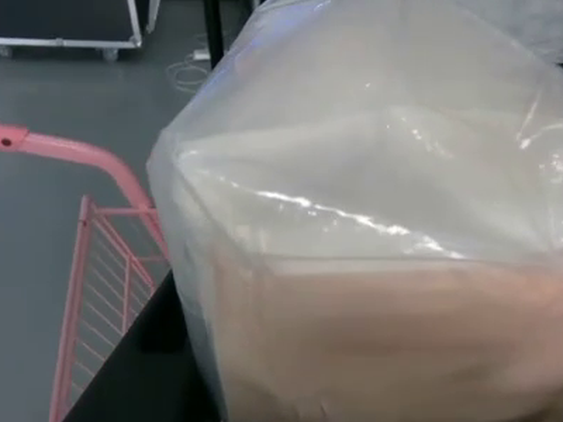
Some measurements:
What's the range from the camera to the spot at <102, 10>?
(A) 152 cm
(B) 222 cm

B

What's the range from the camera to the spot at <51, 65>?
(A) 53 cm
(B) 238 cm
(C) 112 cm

B

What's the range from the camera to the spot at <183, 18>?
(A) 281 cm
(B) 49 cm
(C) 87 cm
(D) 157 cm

A

